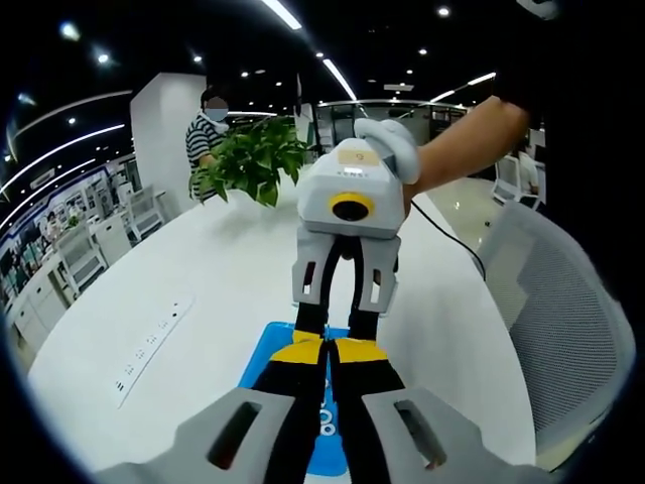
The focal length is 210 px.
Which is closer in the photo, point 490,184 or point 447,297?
point 447,297

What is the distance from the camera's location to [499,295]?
304 mm

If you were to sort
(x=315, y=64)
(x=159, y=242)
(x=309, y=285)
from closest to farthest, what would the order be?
(x=309, y=285) → (x=159, y=242) → (x=315, y=64)

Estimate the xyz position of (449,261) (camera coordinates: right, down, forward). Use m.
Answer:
(0.265, 0.040, 0.403)

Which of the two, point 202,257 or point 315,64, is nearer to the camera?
point 202,257

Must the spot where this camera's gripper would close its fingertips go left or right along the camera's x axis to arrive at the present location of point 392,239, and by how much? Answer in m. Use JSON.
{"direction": "right", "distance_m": 0.050}

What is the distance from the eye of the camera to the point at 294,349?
3.72 inches

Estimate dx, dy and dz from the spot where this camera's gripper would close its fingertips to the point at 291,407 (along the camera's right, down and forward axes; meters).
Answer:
(-0.014, -0.009, -0.066)

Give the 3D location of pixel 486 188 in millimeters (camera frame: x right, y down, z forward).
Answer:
(3345, -1156, 3442)

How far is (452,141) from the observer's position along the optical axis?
204 millimetres

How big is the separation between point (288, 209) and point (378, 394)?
0.766 m

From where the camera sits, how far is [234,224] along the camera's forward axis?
27.99 inches

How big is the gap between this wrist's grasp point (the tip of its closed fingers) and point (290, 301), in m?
0.252

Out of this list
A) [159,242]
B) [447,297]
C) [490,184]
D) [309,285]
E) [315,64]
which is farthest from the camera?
[490,184]

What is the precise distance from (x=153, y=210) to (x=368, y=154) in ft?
9.535

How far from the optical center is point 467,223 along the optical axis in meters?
2.196

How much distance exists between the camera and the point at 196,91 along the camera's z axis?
7.480 feet

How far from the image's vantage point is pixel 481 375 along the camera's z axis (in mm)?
180

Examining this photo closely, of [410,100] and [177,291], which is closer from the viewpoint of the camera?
[177,291]

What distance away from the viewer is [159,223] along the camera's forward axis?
2.048 metres

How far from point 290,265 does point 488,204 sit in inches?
141.33

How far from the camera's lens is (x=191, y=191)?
0.554 metres

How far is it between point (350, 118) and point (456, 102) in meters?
3.148

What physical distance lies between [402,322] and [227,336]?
0.274 metres

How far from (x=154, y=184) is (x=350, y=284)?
122.50 inches

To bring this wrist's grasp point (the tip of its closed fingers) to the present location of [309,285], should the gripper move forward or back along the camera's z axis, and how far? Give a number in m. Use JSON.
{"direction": "forward", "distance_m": 0.050}

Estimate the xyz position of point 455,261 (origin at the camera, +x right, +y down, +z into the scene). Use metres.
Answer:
(0.277, 0.040, 0.401)
